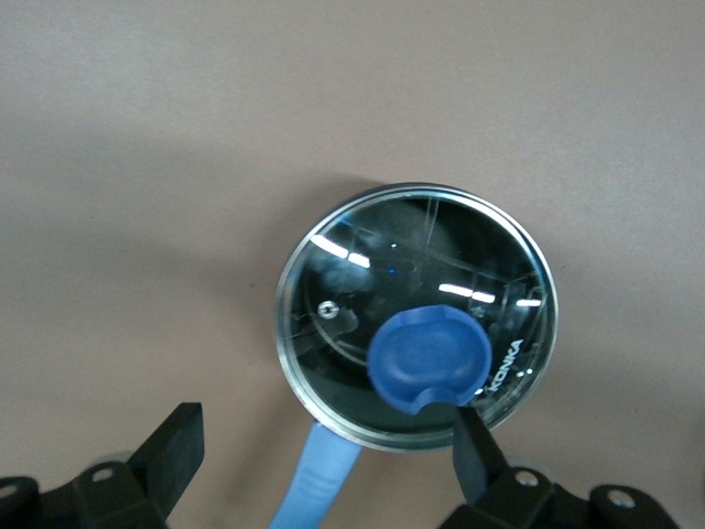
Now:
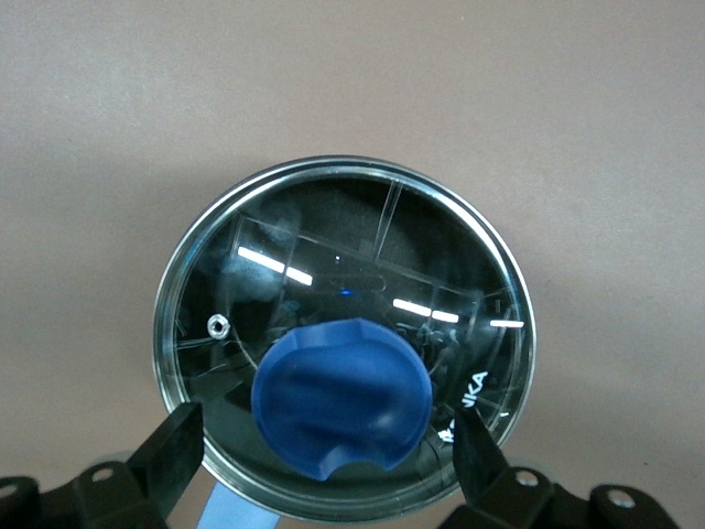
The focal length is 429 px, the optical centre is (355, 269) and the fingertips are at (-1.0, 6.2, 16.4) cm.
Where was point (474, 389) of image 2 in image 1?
[512, 352]
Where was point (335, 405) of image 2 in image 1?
[424, 363]
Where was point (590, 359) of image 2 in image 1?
[597, 328]
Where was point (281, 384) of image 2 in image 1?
[389, 350]
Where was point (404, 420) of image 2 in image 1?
[472, 372]
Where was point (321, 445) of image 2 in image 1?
[414, 391]
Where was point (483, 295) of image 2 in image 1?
[512, 280]
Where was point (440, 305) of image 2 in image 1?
[478, 288]
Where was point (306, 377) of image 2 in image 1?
[406, 345]
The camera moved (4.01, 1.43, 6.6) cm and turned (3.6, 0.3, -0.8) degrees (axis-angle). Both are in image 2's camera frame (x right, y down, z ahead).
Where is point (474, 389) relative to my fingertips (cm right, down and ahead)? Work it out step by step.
Match in image 1: (512, 352)
Lens distortion: small
With the camera's turn undone = (512, 352) rotated by (-3.6, -0.3, 0.8) degrees = (510, 382)
Disparity in x = 510 - 474 = 36 px
Pixels from centre = 510 - 355 = 155 px
Depth = (focal length * move right - pixels from centre * move ahead) / disparity = (429 * 4.01 - 155 * 6.6) / 36 = (1720.29 - 1023) / 36 = 697.29 / 36 = 19.4 cm
Right of the camera = (x - centre x) * depth / focal length = (474 - 355) * 19.4 / 429 = 5.4 cm
Down from the camera = (y - centre y) * depth / focal length = (389 - 269) * 19.4 / 429 = 5.4 cm
From the fingertips = (right, down, depth) - fingertips = (5.4, 5.4, 19.4) - (-1.0, 6.2, 16.4) = (6.4, -0.8, 3.0) cm
Between the fingers? no
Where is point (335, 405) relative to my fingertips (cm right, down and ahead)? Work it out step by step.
Match in image 1: (424, 363)
Lens distortion: small
With the camera's turn undone = (424, 363) rotated by (-3.6, -0.3, 0.8) degrees = (421, 393)
Disparity in x = 421 - 335 = 86 px
Pixels from centre = 421 - 355 = 66 px
Depth = (focal length * move right - pixels from centre * move ahead) / disparity = (429 * 4.01 - 66 * 6.6) / 86 = (1720.29 - 435.6) / 86 = 1284.69 / 86 = 14.9 cm
Right of the camera = (x - centre x) * depth / focal length = (335 - 355) * 14.9 / 429 = -0.7 cm
Down from the camera = (y - centre y) * depth / focal length = (405 - 269) * 14.9 / 429 = 4.7 cm
From the fingertips = (right, down, depth) - fingertips = (-0.7, 4.7, 14.9) - (-1.0, 6.2, 16.4) = (0.3, -1.5, -1.5) cm
Between the fingers? maybe
